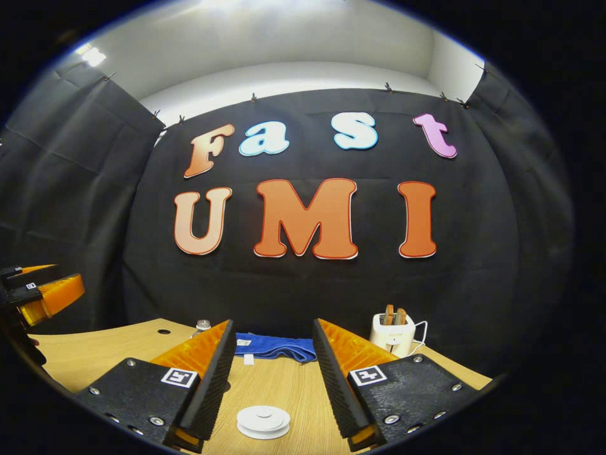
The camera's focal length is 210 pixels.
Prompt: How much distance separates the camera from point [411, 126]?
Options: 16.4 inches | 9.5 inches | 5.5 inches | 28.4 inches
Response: 28.4 inches

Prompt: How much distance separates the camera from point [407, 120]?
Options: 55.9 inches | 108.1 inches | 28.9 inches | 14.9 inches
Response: 28.9 inches

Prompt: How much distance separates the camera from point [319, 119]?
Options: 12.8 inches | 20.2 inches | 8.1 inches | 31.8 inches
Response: 31.8 inches

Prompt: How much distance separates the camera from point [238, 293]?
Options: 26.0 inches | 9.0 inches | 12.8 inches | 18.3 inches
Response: 26.0 inches

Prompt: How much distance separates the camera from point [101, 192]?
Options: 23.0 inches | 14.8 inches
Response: 23.0 inches

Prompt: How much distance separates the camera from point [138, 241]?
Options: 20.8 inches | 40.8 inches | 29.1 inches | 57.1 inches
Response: 29.1 inches

